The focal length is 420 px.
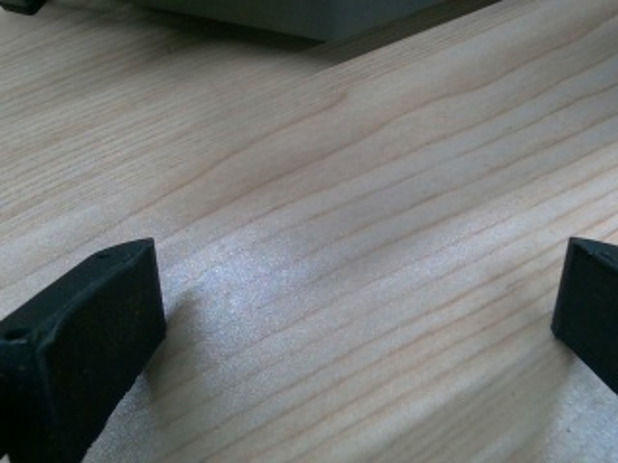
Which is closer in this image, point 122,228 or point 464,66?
point 122,228

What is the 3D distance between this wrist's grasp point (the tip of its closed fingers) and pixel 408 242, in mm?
33

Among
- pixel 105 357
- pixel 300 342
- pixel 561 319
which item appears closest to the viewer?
pixel 105 357

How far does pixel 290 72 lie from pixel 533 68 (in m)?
0.103

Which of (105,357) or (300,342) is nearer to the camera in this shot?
(105,357)

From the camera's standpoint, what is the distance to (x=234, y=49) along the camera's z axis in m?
0.185

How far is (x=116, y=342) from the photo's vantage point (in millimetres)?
79

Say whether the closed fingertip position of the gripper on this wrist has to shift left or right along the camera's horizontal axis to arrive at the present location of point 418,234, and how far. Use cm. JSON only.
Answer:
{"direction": "right", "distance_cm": 2.5}

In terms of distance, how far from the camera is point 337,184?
15.0cm

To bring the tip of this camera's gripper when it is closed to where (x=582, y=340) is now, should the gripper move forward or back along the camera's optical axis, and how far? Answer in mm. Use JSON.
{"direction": "back", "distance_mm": 25}

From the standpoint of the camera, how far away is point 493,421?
0.113 meters

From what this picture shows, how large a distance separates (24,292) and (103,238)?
2.8 cm

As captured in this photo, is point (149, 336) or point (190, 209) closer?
point (149, 336)

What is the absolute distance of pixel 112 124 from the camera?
0.543 feet

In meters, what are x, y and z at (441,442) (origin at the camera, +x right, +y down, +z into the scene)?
(0.035, 0.057, 0.111)

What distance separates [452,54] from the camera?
18.0 centimetres

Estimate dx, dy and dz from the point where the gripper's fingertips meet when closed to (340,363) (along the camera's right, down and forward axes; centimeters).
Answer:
(-0.3, 3.1, 0.8)

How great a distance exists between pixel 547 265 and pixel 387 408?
0.070 meters

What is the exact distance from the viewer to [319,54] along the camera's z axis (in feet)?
0.595

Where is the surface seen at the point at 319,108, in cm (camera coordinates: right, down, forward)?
(0.4, -4.9, 16.7)

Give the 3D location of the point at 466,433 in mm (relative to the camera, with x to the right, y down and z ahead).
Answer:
(43, 55, 112)

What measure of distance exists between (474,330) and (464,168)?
60mm

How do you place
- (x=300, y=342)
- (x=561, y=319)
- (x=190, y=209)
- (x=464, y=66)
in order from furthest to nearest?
(x=464, y=66) > (x=190, y=209) > (x=300, y=342) > (x=561, y=319)

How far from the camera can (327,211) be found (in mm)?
145

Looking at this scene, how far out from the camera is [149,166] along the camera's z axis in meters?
0.156

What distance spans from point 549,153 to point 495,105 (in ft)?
0.094

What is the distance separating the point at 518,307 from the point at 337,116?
95 mm
